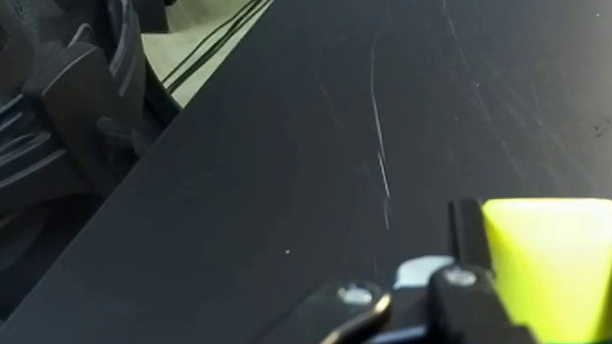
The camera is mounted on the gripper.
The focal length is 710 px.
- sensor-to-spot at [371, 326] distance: 115 millimetres
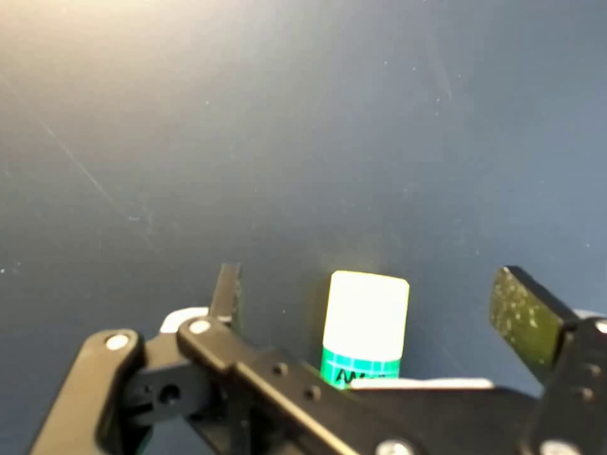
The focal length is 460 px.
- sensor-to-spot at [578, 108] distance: 214 millimetres
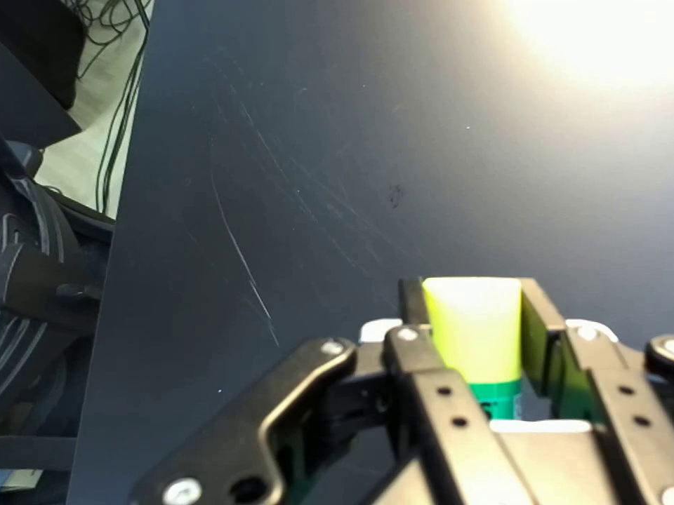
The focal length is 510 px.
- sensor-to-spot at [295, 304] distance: 388 millimetres
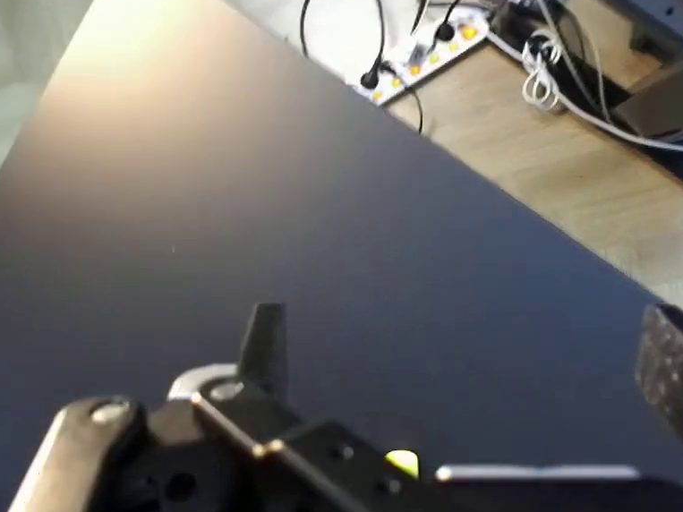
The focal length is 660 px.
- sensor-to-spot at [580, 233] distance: 1333 millimetres
